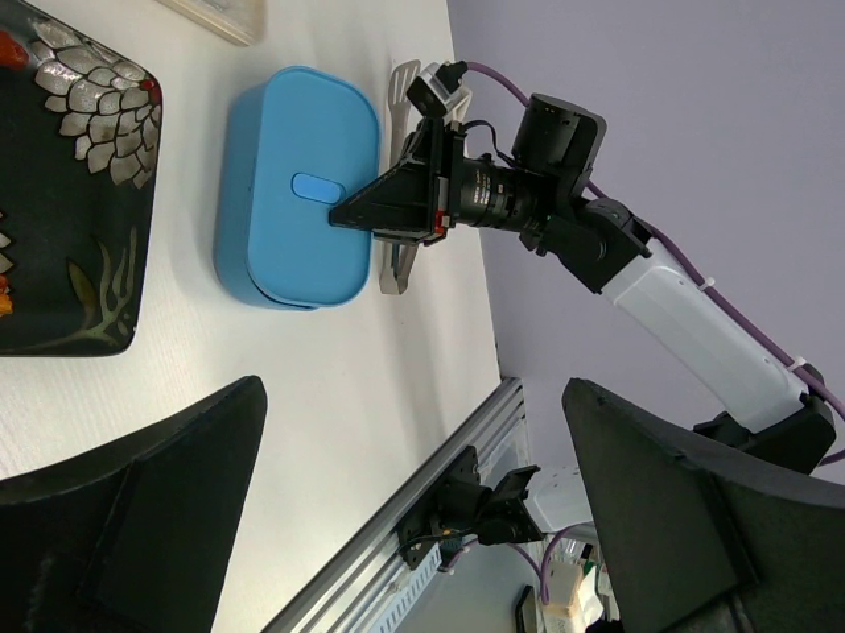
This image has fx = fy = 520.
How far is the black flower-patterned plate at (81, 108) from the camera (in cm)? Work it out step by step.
Actual size ≈ 19.2 cm
Opposite edges: (81, 34), (81, 355)
Size in pixels = 355 − 34 = 321 px
Distance from the camera = focal length × actual size ÷ size in pixels = 520 × 19.2 ÷ 321 = 31.1 cm
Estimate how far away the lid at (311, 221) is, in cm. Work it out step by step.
Actual size ≈ 19.4 cm
Opposite edges: (304, 306), (324, 74)
Size in pixels = √((324 − 304)² + (306 − 74)²) = 233 px
Distance from the camera = focal length × actual size ÷ size in pixels = 520 × 19.4 ÷ 233 = 43.3 cm
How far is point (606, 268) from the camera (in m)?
0.440
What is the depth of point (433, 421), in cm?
69.0
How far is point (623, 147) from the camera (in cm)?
72.6
